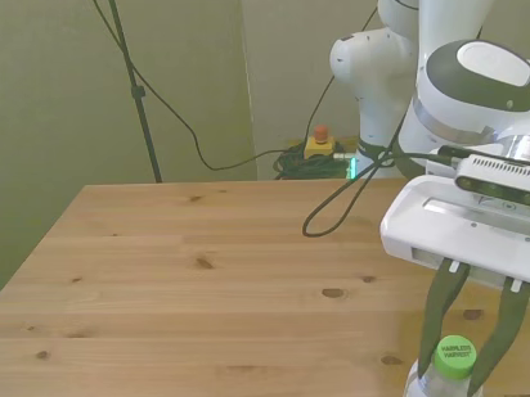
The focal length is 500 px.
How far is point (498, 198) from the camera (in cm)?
42.8
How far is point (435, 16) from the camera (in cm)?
61.4
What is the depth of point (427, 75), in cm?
47.7
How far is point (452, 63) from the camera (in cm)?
46.3
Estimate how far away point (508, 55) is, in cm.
46.7
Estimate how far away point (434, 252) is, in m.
0.432
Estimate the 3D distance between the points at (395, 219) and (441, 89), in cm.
12.8
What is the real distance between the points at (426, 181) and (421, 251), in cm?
6.4
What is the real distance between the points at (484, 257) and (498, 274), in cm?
2.5
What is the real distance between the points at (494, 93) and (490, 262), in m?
0.155
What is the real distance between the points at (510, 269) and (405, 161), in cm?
20.0
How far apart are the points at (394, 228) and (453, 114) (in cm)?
12.3
